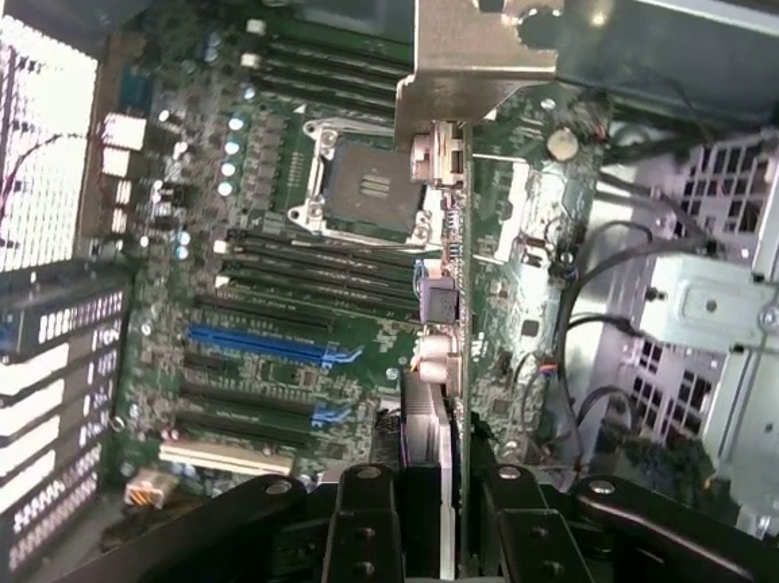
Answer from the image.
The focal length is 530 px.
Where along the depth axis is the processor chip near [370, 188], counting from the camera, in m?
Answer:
Approximately 0.342 meters.
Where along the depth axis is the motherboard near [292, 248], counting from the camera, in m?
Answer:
Approximately 0.345 meters.
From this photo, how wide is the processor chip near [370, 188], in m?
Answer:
Approximately 0.060 meters.
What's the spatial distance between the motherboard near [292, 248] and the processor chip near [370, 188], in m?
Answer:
Approximately 0.064 meters.
